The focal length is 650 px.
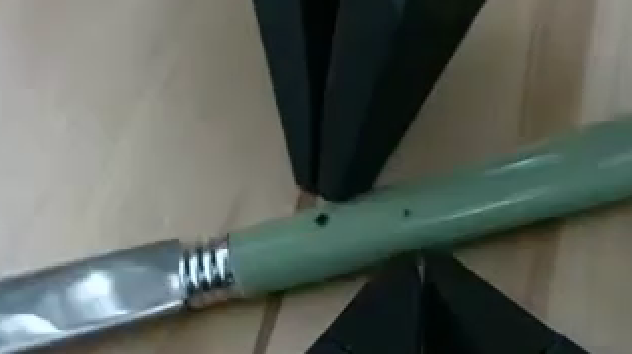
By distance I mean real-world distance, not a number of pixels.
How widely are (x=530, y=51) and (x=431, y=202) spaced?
4.0 centimetres

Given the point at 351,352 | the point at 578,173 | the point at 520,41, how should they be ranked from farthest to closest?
the point at 520,41 → the point at 578,173 → the point at 351,352

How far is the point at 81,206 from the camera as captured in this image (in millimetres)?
118

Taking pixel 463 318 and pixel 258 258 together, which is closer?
pixel 463 318

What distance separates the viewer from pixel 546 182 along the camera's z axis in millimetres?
99

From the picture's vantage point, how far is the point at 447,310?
83mm

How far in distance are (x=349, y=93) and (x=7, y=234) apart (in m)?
0.066

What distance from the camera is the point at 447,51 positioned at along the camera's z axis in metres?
0.095

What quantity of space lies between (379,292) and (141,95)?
0.218ft

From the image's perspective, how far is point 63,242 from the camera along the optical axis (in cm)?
11.5

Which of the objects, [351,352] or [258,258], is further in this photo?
[258,258]

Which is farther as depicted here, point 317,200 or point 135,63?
point 135,63

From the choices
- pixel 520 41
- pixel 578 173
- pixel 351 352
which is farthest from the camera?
pixel 520 41

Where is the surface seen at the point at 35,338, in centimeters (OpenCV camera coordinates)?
(-4.3, 2.5, 10.3)

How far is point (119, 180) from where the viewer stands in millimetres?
119

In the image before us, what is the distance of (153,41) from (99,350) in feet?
0.206

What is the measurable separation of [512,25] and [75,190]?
0.285 ft

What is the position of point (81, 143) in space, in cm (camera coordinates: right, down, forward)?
(-4.3, -0.6, 12.4)

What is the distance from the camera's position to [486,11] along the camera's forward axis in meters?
0.126

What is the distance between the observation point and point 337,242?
101mm

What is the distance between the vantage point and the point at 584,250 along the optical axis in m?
0.101

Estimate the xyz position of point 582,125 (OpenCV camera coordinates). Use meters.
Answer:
(0.047, -0.009, 0.111)

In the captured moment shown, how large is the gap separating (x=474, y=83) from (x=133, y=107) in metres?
0.065
